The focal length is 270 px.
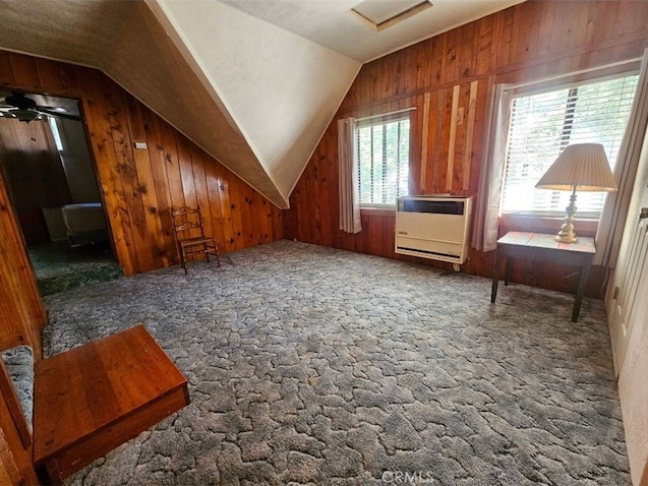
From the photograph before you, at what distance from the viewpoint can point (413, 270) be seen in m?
2.96

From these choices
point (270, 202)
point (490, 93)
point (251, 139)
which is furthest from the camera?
point (270, 202)

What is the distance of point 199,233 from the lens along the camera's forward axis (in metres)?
3.74

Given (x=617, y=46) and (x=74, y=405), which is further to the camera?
(x=617, y=46)

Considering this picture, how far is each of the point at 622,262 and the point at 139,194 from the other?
4424mm

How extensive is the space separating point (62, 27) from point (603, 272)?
4618 mm

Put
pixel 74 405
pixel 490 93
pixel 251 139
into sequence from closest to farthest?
1. pixel 74 405
2. pixel 490 93
3. pixel 251 139

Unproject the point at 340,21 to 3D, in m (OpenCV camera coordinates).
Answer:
(0.14, -1.89, 2.28)

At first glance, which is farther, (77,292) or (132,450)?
(77,292)

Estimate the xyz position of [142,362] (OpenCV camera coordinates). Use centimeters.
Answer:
(-91, 60, 134)

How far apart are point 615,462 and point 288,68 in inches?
127

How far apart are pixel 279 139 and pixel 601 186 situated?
9.39ft

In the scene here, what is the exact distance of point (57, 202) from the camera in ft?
13.7

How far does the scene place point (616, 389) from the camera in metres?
1.25

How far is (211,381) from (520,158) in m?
2.94

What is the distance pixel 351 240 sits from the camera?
151 inches

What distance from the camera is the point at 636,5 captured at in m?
1.74

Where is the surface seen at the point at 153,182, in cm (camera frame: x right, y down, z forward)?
(-207, -73, 323)

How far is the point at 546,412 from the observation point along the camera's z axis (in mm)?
1156

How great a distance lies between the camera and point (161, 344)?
1774 mm

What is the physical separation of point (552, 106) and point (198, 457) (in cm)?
321

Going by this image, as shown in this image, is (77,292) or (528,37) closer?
(528,37)

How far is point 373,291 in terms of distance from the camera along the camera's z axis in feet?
8.15
